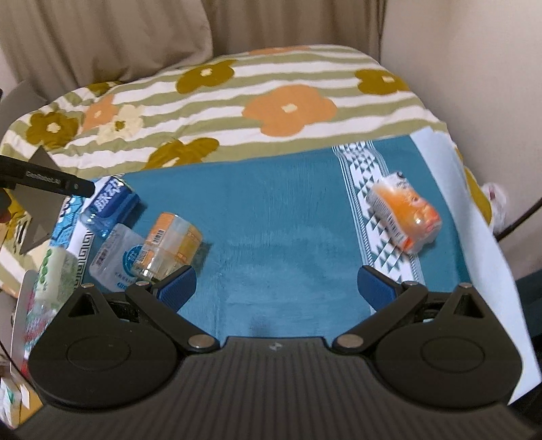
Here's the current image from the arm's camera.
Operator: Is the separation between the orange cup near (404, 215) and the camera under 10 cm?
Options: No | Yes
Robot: No
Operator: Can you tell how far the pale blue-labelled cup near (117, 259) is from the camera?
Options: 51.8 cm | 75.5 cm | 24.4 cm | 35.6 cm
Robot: 24.4 cm
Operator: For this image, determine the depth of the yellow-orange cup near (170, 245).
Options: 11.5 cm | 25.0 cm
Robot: 25.0 cm
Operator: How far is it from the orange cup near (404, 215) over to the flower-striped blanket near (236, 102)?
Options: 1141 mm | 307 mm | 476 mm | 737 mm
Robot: 737 mm
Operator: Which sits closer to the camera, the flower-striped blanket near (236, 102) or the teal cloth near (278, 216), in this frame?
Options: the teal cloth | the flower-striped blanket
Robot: the teal cloth
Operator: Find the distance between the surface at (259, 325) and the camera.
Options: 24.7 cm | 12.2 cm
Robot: 24.7 cm
